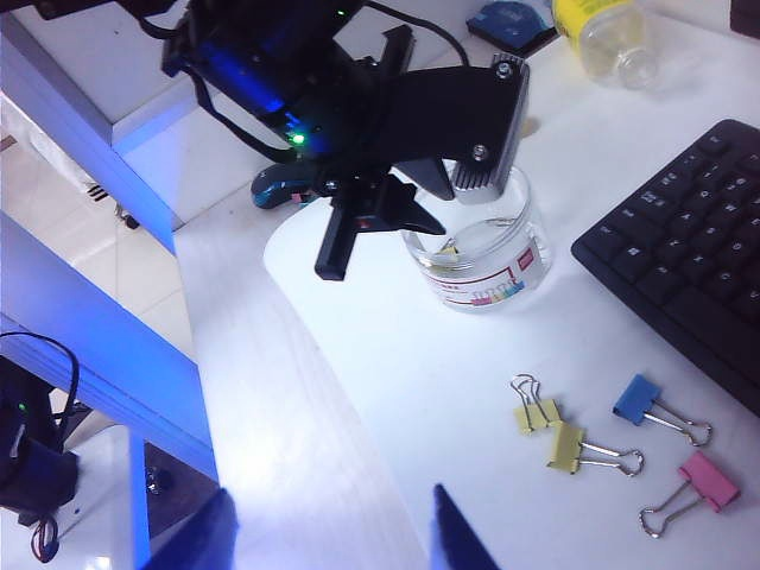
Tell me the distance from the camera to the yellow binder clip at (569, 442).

0.316 metres

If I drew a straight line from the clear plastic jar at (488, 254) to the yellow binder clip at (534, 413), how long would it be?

0.105 metres

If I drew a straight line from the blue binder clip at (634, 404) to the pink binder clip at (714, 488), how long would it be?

0.057 metres

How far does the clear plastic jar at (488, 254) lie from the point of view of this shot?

0.354 metres

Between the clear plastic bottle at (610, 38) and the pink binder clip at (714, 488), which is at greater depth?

The clear plastic bottle

